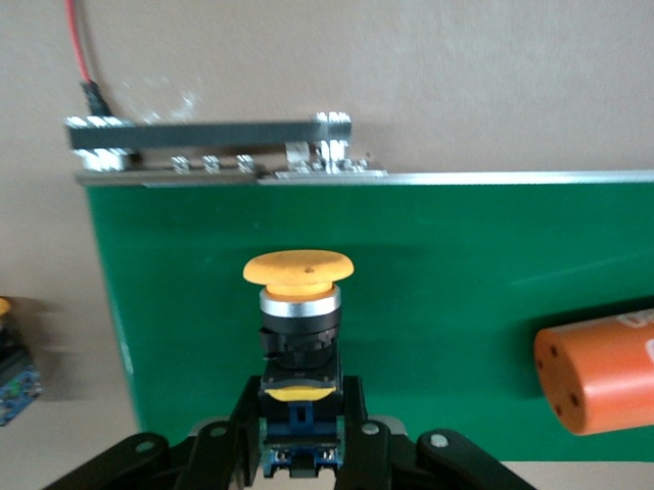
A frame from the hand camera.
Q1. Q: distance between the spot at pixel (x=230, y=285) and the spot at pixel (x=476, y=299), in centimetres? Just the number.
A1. 11.3

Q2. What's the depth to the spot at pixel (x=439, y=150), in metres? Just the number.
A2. 0.229

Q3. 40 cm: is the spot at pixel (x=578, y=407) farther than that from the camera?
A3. Nope

